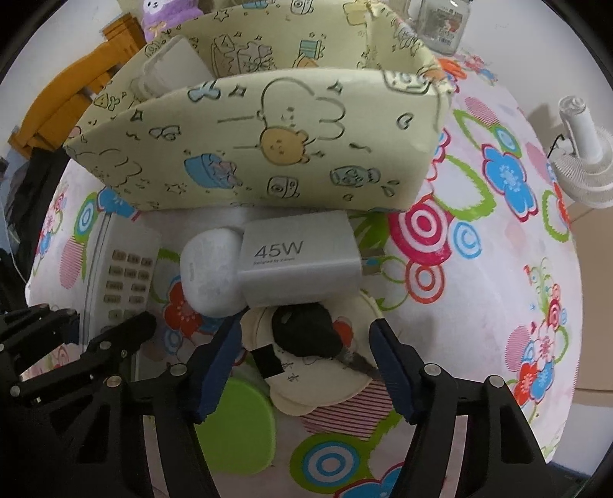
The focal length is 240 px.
> Guess how far point x=136, y=124 is from the lens.
about 67 mm
> the depth at point x=151, y=205?
about 146 mm
> between point x=434, y=382 and point x=223, y=308 which is further from camera
point x=223, y=308
> What's the depth to point x=420, y=238?
about 143 mm
> What's the camera depth reading for point x=275, y=113?
about 71 mm
